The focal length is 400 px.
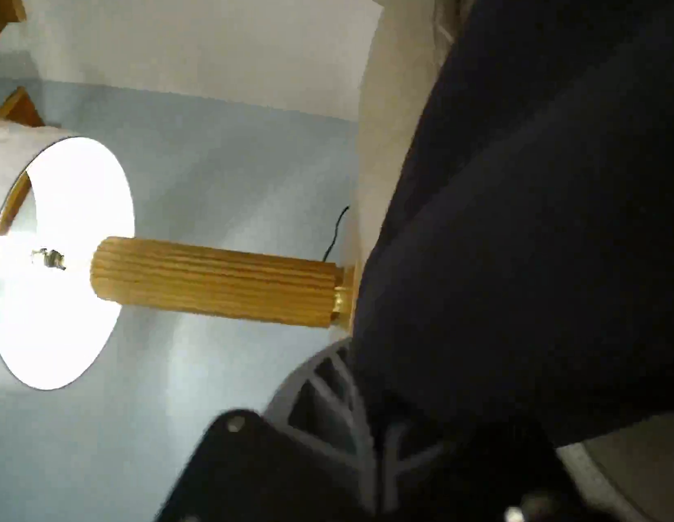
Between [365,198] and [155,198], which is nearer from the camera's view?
[365,198]

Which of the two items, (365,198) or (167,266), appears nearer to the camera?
(365,198)

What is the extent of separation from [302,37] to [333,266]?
801 mm

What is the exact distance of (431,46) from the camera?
258 mm

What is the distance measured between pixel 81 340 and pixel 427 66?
2.801ft

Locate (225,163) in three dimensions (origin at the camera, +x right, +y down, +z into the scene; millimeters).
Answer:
(-363, -311, 1275)

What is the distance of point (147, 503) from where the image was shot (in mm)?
854

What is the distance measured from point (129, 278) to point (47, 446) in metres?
0.576

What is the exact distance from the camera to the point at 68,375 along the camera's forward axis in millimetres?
723

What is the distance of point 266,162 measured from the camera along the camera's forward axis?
1.293 metres

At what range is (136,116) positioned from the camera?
1.331 metres

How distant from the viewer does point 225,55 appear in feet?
4.023

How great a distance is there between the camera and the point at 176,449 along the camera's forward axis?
912 mm

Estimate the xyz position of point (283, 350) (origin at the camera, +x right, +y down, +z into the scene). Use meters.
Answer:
(-0.139, 0.229, 1.033)

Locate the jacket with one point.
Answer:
[648, 151]

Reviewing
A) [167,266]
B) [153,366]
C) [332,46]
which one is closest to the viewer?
[167,266]

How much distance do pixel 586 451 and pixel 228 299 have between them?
59.5cm

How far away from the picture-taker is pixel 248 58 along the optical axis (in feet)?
4.034
